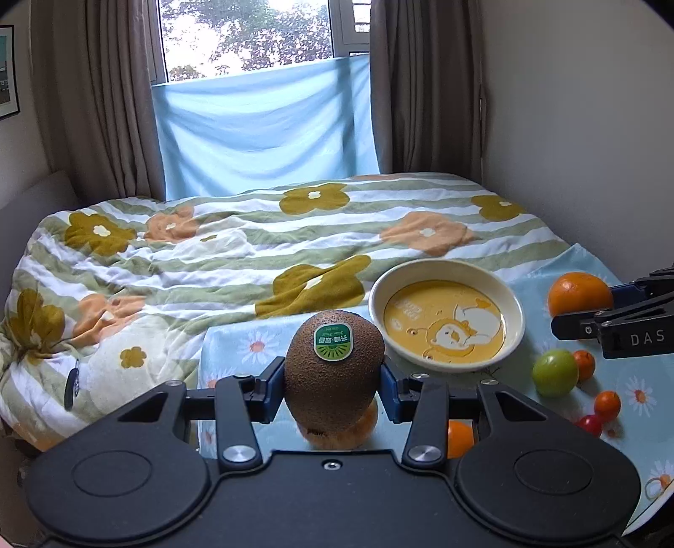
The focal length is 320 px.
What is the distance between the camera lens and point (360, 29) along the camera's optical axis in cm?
115.4

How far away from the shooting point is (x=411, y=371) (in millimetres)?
338

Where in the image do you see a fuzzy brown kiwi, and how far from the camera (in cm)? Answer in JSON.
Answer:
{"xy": [334, 371], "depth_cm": 12.5}

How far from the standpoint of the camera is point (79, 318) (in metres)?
0.68

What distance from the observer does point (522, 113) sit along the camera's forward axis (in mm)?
993

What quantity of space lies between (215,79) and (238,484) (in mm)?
1661

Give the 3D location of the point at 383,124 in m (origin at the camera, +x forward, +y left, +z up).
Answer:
(1.351, -0.248, 0.812)

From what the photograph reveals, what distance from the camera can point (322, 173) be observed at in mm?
1574

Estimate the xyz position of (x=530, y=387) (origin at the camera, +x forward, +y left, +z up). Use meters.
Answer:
(0.294, -0.226, -0.108)

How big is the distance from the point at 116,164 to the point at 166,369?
1.18 m

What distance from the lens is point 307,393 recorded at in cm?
12.6

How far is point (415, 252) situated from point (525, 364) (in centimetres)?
52.2

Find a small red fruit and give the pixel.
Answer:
(590, 424)

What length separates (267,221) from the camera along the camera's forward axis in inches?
41.53

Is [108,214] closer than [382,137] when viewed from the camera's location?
Yes

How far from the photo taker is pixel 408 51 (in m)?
1.10

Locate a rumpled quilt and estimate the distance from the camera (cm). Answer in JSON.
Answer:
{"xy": [211, 261], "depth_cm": 90.3}

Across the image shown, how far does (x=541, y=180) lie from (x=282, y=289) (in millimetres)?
1110

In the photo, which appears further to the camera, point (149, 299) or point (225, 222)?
point (225, 222)
